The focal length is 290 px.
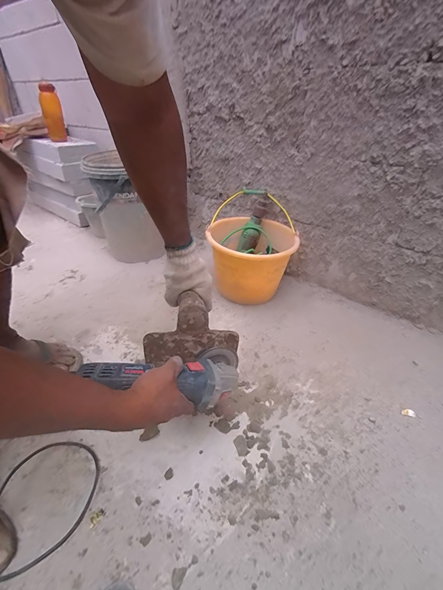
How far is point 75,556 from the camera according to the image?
17.70 inches

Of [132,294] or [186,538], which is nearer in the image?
[186,538]

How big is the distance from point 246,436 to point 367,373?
342mm

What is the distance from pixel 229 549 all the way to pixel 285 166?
3.006 feet

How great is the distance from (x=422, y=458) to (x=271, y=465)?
286mm

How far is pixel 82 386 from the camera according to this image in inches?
13.60

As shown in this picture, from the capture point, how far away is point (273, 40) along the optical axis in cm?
76.5

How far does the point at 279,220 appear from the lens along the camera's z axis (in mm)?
969

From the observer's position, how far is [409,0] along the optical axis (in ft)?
1.87

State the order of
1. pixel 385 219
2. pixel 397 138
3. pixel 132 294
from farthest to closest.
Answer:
pixel 132 294 → pixel 385 219 → pixel 397 138

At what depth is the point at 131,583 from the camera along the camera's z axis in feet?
1.38

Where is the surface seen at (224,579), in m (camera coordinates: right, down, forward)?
(0.004, 0.416, 0.422)

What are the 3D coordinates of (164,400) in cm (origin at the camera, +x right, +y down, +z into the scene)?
(-7.7, 14.3, 38.9)

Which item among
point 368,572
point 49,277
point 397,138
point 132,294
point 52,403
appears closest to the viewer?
point 52,403

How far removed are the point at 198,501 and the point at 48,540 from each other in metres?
0.24

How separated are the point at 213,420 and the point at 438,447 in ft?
1.45

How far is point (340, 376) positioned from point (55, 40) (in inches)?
75.05

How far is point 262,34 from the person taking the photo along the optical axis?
0.78m

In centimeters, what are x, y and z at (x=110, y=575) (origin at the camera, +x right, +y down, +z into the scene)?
(-16.5, 41.6, 42.8)

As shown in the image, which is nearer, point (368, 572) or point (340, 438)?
point (368, 572)

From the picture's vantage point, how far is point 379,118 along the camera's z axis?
26.73 inches

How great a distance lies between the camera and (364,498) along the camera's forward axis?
49.8cm

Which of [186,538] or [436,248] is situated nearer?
[186,538]
